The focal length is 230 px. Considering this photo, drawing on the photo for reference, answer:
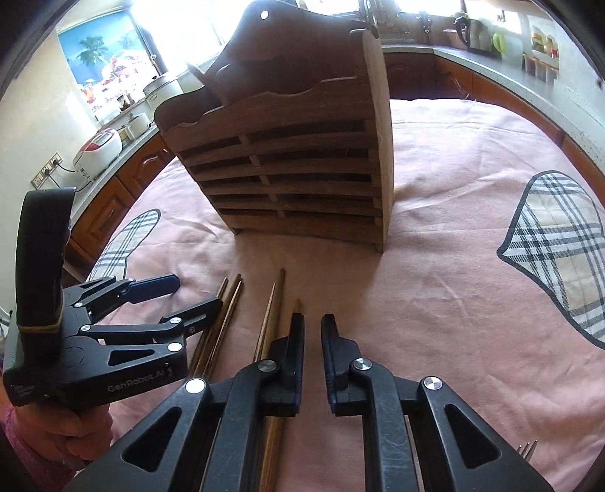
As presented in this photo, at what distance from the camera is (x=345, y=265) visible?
15.1 centimetres

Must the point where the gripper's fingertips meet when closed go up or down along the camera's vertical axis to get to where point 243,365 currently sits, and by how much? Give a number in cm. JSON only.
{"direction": "down", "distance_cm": 2.9}

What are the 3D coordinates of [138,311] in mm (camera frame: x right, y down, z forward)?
(-164, 51, 180)

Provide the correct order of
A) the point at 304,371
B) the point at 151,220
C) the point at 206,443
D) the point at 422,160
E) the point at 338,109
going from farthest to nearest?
the point at 151,220, the point at 422,160, the point at 304,371, the point at 338,109, the point at 206,443

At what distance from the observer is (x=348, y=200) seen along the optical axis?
0.126 m

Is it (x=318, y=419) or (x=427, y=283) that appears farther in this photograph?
(x=427, y=283)

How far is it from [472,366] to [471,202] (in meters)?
0.125

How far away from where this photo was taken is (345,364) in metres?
0.079

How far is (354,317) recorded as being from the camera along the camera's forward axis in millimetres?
129

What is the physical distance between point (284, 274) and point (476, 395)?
0.143 m

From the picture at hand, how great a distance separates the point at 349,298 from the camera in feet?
0.448

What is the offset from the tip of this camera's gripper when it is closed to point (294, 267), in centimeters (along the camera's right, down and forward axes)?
(-1.0, -3.1, 3.1)

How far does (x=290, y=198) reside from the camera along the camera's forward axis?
0.460 feet

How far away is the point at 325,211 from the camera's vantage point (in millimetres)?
140

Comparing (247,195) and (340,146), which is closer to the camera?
(340,146)

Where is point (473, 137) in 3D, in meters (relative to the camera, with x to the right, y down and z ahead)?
(0.197, -0.144, 0.193)

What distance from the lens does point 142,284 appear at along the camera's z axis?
147 mm

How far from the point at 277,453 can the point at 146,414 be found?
0.113 metres

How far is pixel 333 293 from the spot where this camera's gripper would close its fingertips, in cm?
2.5

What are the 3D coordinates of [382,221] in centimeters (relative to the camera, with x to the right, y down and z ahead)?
(4.4, -2.2, 12.8)

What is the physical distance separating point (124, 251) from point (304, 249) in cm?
27.7

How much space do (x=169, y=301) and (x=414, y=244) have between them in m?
0.200

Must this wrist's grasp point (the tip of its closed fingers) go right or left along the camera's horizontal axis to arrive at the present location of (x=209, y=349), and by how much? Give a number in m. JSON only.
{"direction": "left", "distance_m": 0.067}

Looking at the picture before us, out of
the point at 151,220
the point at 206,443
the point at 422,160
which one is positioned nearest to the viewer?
the point at 206,443

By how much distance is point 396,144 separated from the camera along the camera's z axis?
8.47 inches

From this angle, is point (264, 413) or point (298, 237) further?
point (298, 237)

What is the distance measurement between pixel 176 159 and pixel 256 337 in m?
0.454
